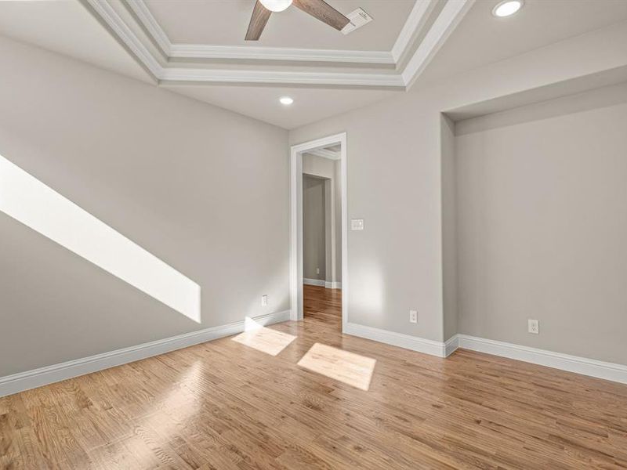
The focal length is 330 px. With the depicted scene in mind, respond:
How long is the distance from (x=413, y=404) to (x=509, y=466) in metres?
0.68

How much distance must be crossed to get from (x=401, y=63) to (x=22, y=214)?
3.43 m

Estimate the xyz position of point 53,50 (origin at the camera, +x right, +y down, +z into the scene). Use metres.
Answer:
(-2.09, -1.48, 2.67)

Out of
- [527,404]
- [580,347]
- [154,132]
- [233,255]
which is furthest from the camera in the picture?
[233,255]

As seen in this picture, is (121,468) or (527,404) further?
(527,404)

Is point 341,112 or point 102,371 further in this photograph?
point 341,112

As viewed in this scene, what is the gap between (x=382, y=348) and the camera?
3433mm

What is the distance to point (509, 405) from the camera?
2.25 metres

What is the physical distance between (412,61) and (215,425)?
3298 mm

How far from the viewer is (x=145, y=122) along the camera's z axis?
3234mm

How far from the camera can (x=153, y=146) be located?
329 centimetres

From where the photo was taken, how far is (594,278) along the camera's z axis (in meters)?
2.72

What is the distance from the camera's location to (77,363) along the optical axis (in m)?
2.75

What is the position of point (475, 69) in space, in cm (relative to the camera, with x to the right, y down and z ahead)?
(145, -149, 298)

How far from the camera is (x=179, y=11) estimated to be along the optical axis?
251 centimetres

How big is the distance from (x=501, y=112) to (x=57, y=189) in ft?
13.1

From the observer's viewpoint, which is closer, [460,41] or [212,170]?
[460,41]

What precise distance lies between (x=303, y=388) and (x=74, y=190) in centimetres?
247

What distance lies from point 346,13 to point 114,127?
223cm

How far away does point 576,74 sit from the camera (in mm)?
2506

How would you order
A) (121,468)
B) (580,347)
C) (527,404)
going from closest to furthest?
(121,468) < (527,404) < (580,347)

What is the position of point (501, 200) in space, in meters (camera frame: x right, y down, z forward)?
(1.83, -0.33, 3.21)

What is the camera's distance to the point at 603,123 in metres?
2.68
